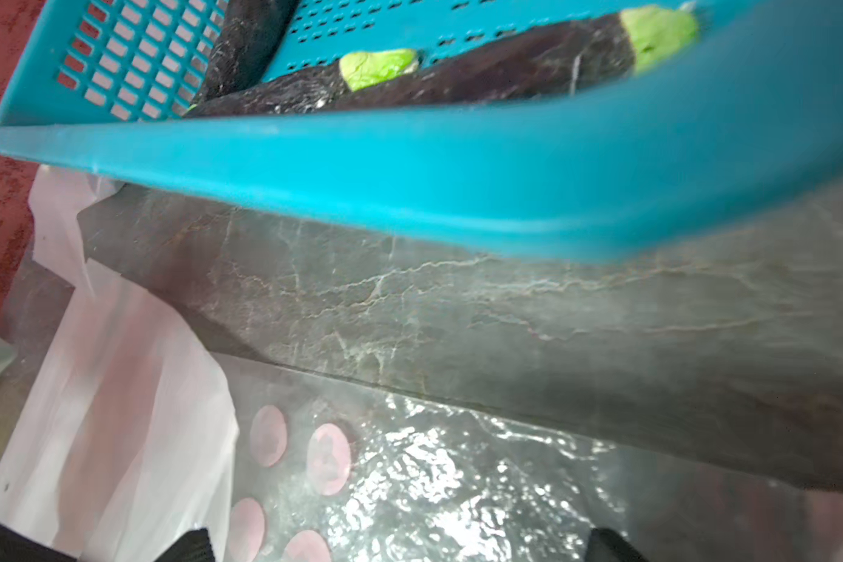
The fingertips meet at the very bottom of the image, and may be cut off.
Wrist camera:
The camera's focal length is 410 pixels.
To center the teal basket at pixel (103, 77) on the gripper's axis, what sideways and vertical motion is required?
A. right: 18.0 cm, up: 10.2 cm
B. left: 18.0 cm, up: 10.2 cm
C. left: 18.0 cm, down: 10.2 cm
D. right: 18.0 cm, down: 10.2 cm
B
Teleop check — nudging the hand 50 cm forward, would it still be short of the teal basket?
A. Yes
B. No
B
